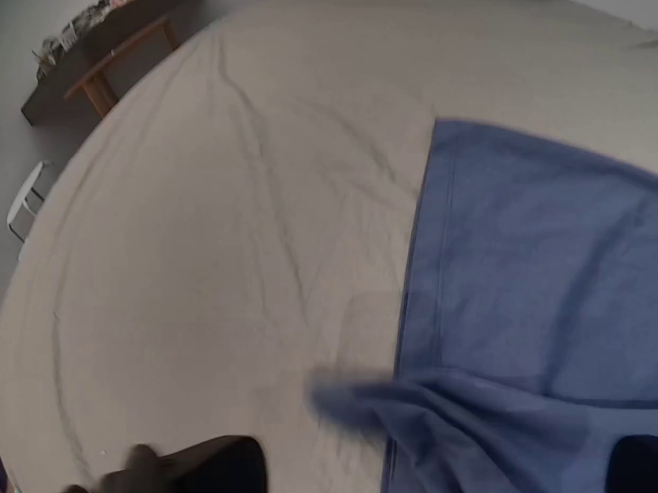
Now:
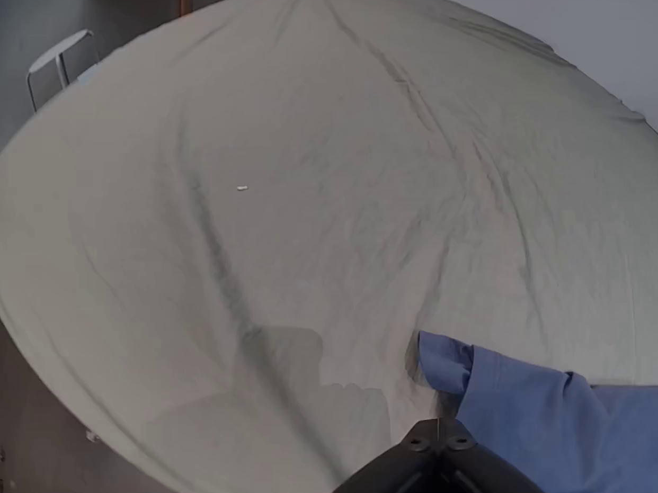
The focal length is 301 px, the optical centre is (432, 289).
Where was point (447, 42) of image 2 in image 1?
[362, 33]
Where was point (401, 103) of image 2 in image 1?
[251, 210]
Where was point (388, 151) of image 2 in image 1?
[223, 344]
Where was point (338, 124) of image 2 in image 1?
[170, 310]
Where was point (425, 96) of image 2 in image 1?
[295, 165]
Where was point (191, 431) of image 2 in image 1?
out of view
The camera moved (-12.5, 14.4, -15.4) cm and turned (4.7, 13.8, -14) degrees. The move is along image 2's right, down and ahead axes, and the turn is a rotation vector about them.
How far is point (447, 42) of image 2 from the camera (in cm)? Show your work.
Match in image 1: (362, 33)
Lens distortion: too large to triangulate
Depth ≈ 49.8 cm
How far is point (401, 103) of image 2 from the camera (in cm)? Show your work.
Match in image 1: (251, 210)
Lens distortion: too large to triangulate
Depth ≈ 32.0 cm
